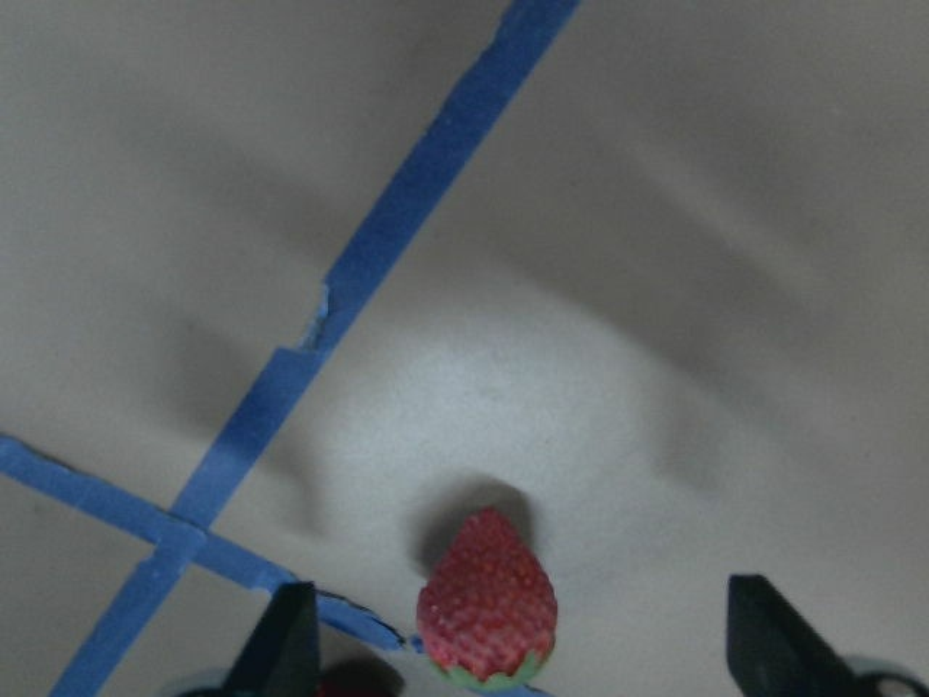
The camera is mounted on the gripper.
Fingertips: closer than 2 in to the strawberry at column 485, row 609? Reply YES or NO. YES
